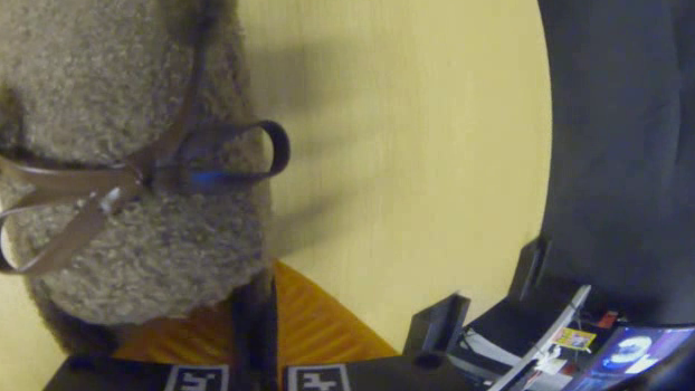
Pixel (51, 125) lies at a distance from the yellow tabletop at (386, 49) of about 18.8 cm.
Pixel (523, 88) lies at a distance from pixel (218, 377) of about 35.0 cm.
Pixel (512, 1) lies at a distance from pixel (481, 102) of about 14.3 cm.
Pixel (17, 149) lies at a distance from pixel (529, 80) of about 38.6 cm.
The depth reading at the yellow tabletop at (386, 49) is 20.3 cm.
